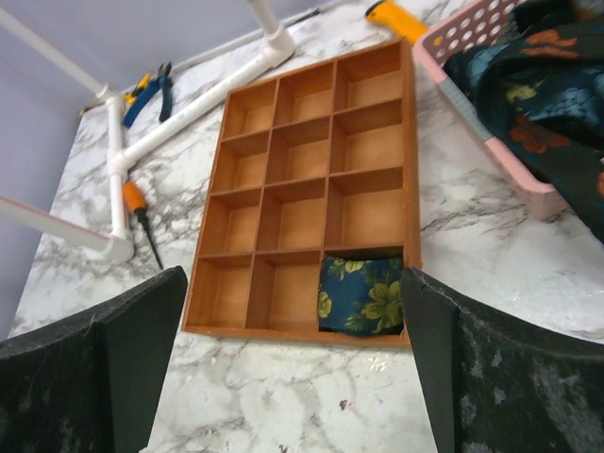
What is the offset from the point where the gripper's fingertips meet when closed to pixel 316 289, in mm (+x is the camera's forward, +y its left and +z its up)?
(264, -19, -47)

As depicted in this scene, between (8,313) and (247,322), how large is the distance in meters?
0.603

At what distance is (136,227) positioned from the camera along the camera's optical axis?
60.4cm

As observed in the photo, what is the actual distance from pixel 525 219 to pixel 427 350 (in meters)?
0.287

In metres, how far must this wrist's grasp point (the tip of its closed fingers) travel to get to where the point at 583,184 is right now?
0.230

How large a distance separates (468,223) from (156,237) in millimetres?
446

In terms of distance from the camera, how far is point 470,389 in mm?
86

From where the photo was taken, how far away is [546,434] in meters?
0.062

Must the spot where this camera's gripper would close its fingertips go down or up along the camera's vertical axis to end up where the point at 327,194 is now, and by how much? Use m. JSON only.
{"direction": "up", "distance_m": 0.056}

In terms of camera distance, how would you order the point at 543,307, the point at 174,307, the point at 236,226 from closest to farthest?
the point at 174,307 < the point at 543,307 < the point at 236,226

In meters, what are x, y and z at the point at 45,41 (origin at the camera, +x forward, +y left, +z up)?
(0.627, 0.445, 0.321)

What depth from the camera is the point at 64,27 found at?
2.219 ft

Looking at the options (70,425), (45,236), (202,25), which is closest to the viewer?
(70,425)

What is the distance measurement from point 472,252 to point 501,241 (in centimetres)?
2.8

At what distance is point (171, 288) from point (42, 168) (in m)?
0.858

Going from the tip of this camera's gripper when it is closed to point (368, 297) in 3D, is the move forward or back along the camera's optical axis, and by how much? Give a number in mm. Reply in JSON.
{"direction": "forward", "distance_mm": 151}

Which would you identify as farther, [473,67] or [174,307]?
[473,67]

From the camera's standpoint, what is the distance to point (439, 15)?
18.71 inches

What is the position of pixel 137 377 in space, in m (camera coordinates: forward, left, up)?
(0.108, 0.049, -0.044)

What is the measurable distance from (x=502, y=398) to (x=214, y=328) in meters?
0.363

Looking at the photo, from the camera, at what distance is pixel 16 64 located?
2.481ft

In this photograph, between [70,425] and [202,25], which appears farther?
[202,25]

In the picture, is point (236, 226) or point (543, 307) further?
point (236, 226)

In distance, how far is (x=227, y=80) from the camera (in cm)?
58.9

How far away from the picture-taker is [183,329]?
0.417 meters

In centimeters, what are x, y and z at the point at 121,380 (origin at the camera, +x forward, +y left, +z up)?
(9.9, 5.0, -4.1)

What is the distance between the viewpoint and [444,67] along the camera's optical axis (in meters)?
0.374
